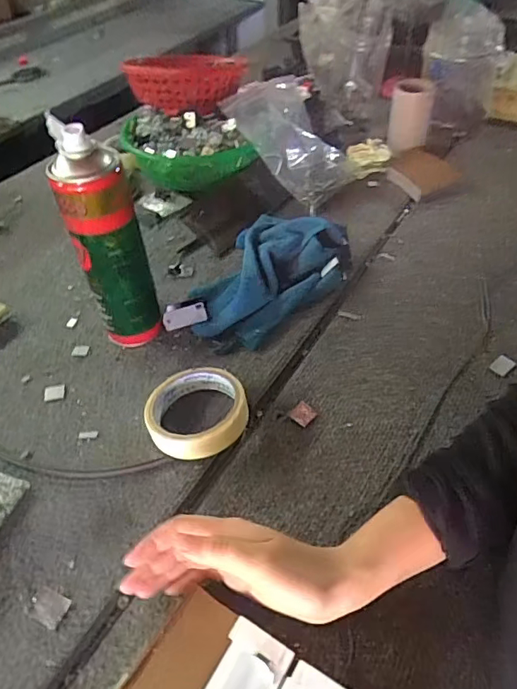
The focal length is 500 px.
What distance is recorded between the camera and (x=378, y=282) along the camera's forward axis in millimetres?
612

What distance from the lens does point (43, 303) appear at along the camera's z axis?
60.5cm

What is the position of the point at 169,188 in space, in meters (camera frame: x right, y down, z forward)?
(-0.131, -0.230, 0.739)

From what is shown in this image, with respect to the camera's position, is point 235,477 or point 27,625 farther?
point 235,477

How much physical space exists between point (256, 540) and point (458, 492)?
0.148 m

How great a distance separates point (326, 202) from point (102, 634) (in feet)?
1.918

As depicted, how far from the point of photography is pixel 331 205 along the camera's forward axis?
71.4 cm

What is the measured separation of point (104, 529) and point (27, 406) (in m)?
0.163

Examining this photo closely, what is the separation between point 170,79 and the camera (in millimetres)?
675

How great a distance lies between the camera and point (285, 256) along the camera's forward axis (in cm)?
60.0

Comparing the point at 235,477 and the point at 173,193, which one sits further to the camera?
the point at 173,193

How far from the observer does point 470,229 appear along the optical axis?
2.242 ft

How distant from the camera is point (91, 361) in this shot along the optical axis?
54.3 centimetres

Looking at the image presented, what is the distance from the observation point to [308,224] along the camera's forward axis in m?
0.628

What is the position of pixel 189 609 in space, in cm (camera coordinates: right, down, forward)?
(-4.8, 18.5, 35.2)

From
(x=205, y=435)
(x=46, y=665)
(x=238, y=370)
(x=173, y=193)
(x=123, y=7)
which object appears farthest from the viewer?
(x=123, y=7)

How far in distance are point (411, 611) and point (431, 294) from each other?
1.158ft

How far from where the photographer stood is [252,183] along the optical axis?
74.0cm

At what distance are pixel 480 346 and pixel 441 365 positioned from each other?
5.3cm

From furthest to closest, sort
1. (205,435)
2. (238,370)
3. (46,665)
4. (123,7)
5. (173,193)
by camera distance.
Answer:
1. (123,7)
2. (173,193)
3. (238,370)
4. (205,435)
5. (46,665)

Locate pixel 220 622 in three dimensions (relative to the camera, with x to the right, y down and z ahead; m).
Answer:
(-0.026, 0.190, 0.343)

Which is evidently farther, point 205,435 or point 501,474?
point 205,435

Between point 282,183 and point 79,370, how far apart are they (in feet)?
1.307
